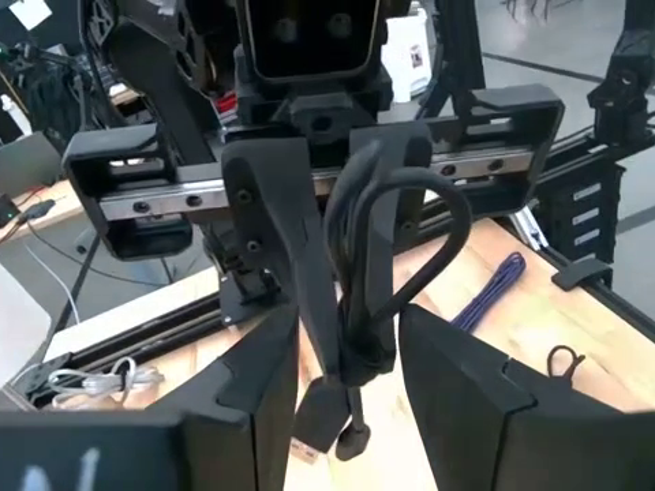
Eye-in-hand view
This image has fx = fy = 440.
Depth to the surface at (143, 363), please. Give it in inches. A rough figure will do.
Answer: I'd estimate 25 in.
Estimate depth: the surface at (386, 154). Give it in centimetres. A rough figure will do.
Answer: That's 16 cm.
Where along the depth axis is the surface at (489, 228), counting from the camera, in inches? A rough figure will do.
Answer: 26 in from the camera.
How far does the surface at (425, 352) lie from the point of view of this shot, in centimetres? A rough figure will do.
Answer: 9 cm from the camera.
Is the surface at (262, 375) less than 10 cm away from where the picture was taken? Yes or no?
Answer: Yes.
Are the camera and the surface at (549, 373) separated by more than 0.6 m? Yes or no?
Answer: No.
